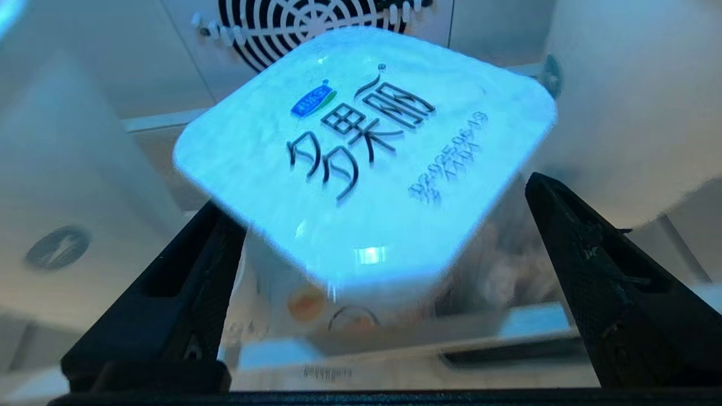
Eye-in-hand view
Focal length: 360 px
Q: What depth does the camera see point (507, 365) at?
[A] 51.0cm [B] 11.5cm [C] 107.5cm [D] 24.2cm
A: D
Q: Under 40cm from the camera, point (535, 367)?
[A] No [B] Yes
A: B
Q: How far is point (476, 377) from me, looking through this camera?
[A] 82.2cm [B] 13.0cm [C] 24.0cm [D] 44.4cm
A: C
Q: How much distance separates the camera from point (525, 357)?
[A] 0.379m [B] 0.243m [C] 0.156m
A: B
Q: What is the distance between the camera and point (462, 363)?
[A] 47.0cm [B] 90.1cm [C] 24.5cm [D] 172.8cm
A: C
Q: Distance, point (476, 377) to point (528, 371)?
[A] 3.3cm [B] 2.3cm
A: A
